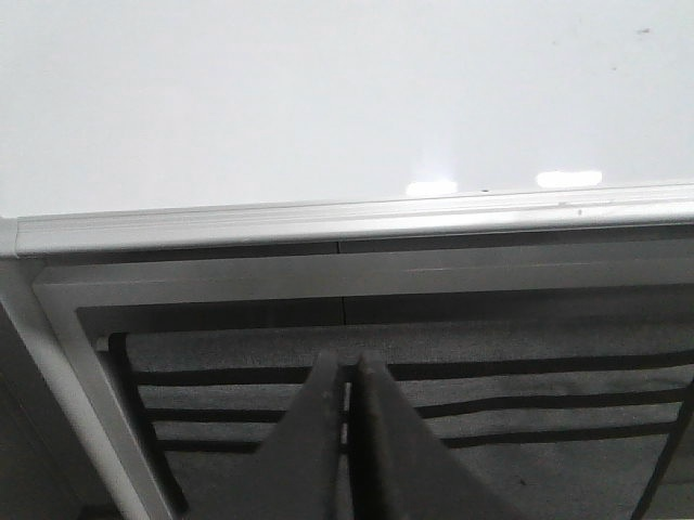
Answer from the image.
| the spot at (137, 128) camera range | 27.2 centimeters |
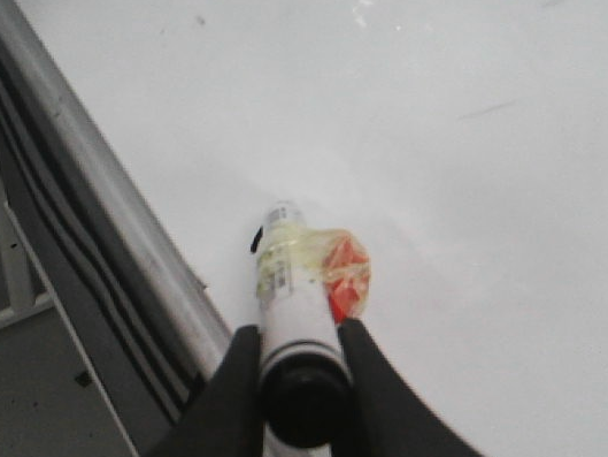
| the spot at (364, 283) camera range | 13.6 centimeters |
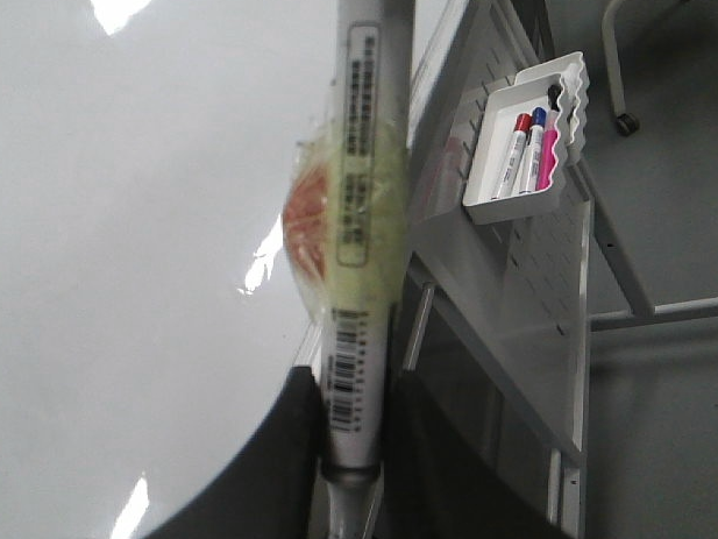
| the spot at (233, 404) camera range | 26.5 centimeters |
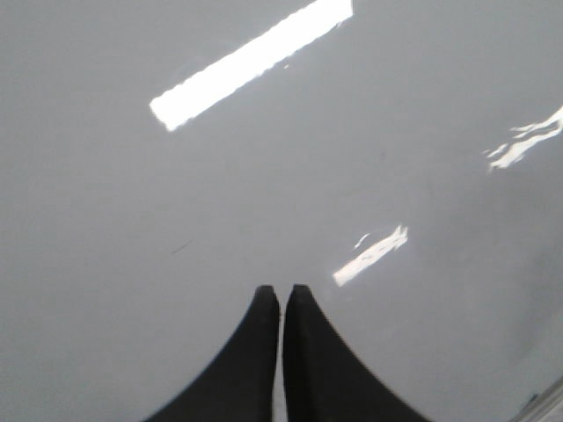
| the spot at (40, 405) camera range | 24.0 centimeters |
